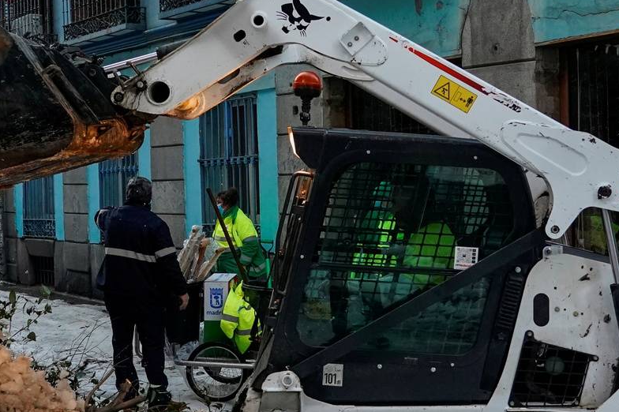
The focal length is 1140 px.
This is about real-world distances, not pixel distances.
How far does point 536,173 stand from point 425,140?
1.52 ft

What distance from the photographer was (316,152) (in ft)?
15.6

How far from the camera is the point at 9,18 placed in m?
17.9

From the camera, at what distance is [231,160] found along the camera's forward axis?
43.5ft

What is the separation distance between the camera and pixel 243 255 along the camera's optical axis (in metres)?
9.16

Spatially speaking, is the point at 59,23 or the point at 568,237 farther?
the point at 59,23

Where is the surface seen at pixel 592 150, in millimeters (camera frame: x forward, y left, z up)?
(4710, -1127, 223)

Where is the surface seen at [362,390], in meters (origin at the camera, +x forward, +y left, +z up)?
(4.77, -0.22, -0.76)

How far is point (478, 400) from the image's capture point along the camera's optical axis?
4761mm

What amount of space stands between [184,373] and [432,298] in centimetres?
529

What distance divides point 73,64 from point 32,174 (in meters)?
0.51

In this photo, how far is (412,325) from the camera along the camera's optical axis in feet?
15.6

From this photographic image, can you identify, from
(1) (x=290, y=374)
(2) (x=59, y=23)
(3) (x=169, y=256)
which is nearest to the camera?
(1) (x=290, y=374)

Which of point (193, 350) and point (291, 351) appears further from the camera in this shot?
point (193, 350)

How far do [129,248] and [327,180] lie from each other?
11.7 ft

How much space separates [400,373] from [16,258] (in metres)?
14.6

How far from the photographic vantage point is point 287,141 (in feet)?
40.7

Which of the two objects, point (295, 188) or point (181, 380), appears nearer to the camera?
point (295, 188)

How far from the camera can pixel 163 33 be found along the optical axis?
573 inches

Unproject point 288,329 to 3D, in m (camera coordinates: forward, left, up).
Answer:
(4.79, 0.09, -0.52)

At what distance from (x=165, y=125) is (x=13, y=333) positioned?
401 cm

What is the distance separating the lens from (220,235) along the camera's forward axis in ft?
32.9

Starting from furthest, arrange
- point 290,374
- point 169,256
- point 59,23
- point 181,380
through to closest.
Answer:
point 59,23 → point 181,380 → point 169,256 → point 290,374
